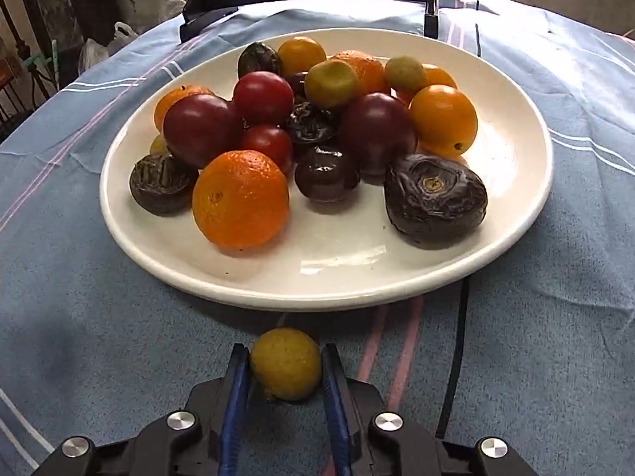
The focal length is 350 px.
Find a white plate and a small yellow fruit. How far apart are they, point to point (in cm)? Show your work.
White plate: at (341, 277), depth ≈ 14.0 cm
Small yellow fruit: at (285, 363), depth ≈ 11.1 cm
Offset across the image ≈ 3.5 cm
Depth offset = 14.0 - 11.1 = 2.9 cm
Distance = √(offset across the image² + depth offset²) = √(3.5² + 2.9²) = 4.5 cm
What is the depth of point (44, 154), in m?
0.288
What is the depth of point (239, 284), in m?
0.143
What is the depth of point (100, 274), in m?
0.177
